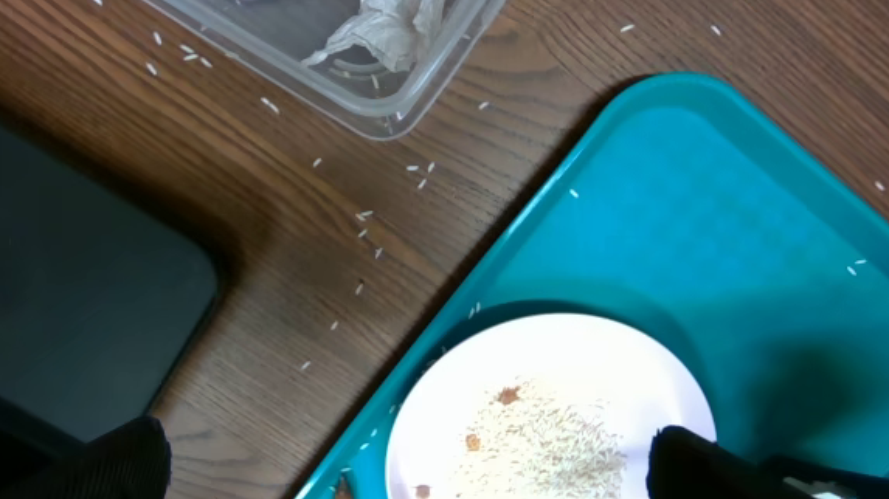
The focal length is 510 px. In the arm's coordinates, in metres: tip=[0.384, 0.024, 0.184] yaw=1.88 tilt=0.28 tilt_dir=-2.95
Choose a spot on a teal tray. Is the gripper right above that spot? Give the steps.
Teal tray: pixel (708, 244)
Where the gripper would land: (397, 266)
Offset right in the picture ~ 0.172 m
Offset up in the picture ~ 0.015 m
Picture right, in the arm's axes = (cos(yaw), sin(yaw)) = (cos(1.88), sin(1.88)) = (-0.304, 0.953)
Picture up, in the arm's axes = (-sin(yaw), cos(yaw)) = (-0.953, -0.304)
Move = offset right * picture right + offset up * picture up = 0.172 * (-0.304, 0.953) + 0.015 * (-0.953, -0.304) = (-0.067, 0.159) m
Goal = tip + move = (0.384, 0.024) + (-0.067, 0.159) = (0.317, 0.183) m
Distance to move = sqrt((-0.067)**2 + 0.159**2) = 0.173 m
Lined up (within 0.02 m)? 0.173 >= 0.02, so no
